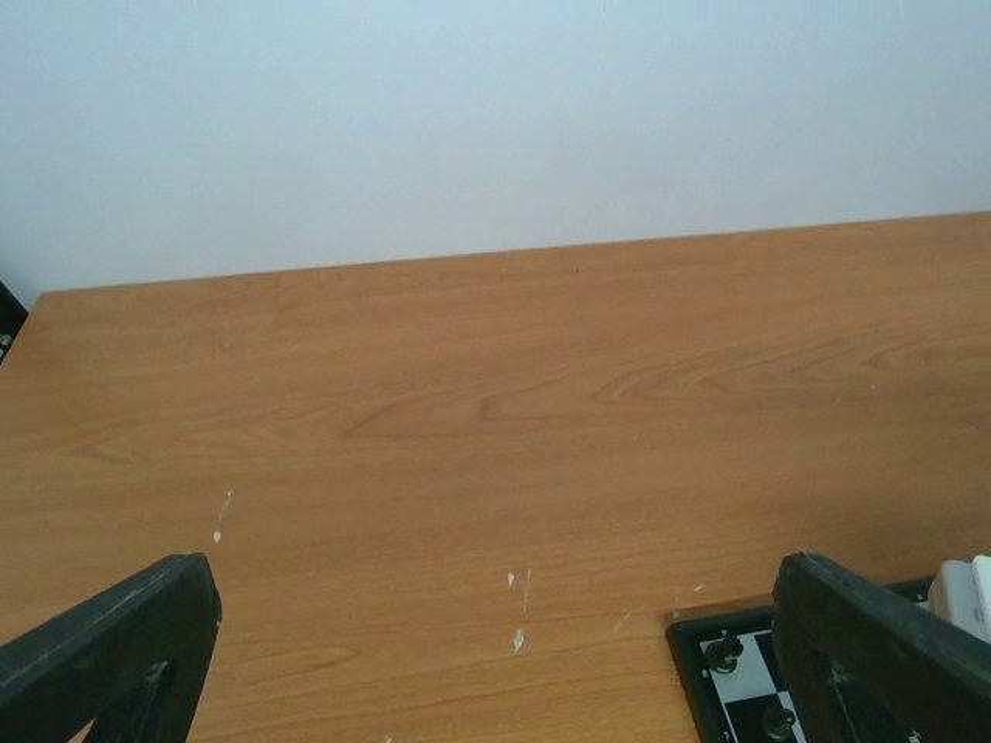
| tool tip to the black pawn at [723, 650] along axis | 17 centimetres |
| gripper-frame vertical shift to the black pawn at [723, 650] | down: 21 centimetres |
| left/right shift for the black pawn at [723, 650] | right: 13 centimetres |
